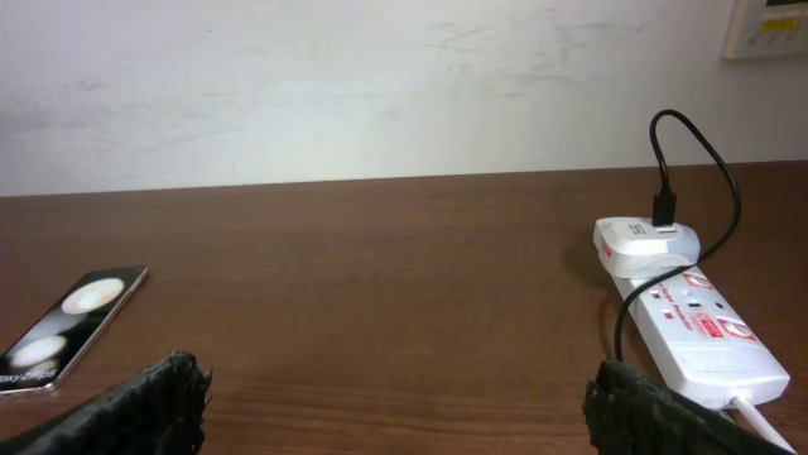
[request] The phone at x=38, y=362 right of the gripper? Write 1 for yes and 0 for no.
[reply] 0
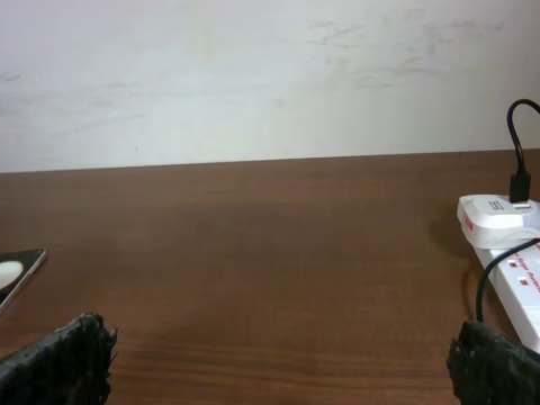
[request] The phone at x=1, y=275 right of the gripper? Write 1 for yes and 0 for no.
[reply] 0
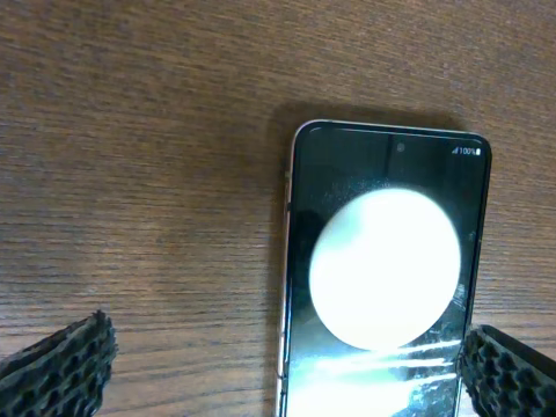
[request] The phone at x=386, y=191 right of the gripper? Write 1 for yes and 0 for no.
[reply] 1
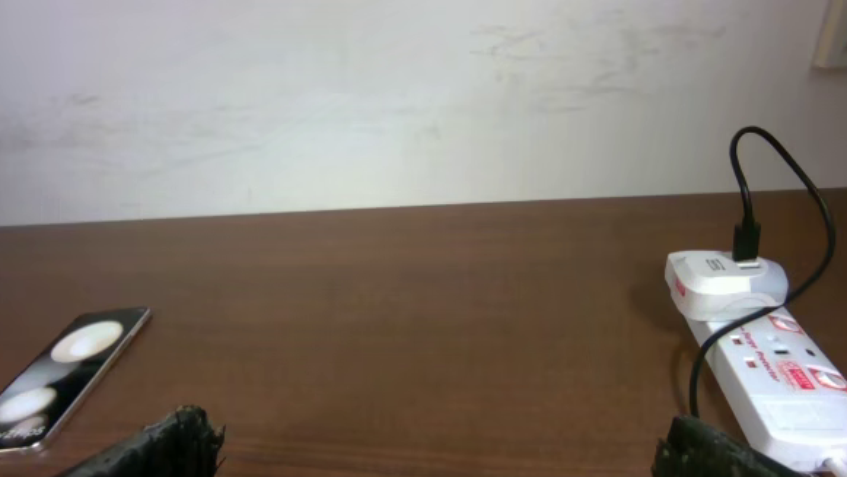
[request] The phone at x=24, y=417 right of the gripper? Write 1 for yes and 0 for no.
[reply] 0
